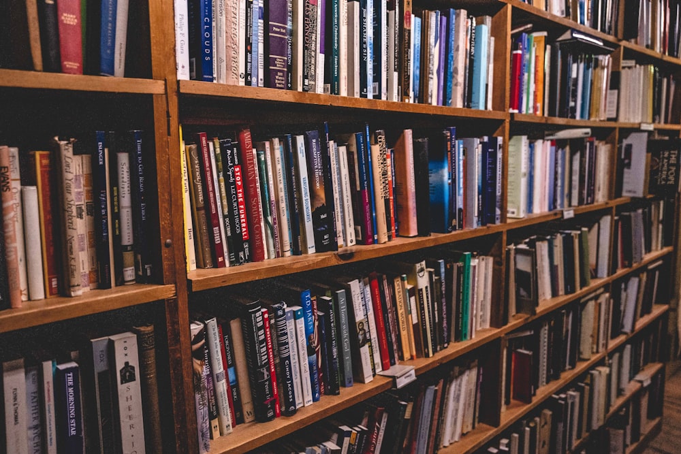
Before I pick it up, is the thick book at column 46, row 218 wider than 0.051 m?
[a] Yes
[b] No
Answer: b
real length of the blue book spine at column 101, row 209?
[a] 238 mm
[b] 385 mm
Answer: a
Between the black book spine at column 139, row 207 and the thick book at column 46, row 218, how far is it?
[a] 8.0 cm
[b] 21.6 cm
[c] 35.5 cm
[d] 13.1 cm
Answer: d
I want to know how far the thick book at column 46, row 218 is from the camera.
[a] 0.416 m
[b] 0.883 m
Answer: b
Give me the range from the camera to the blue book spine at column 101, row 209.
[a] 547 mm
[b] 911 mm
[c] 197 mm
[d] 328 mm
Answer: b
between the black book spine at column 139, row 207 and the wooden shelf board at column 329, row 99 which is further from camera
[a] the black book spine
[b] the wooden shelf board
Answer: b
